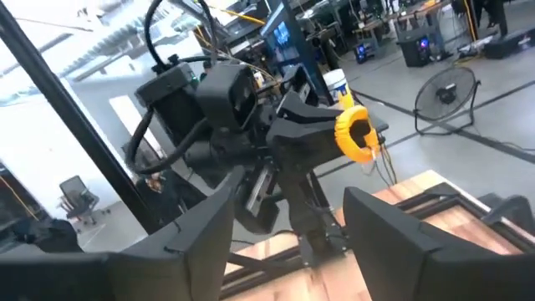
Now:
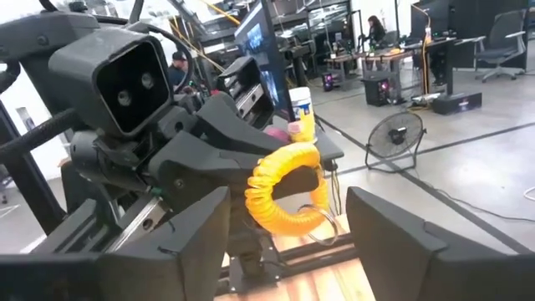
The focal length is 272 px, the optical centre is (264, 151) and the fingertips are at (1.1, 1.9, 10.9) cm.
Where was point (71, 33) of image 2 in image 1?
[183, 77]
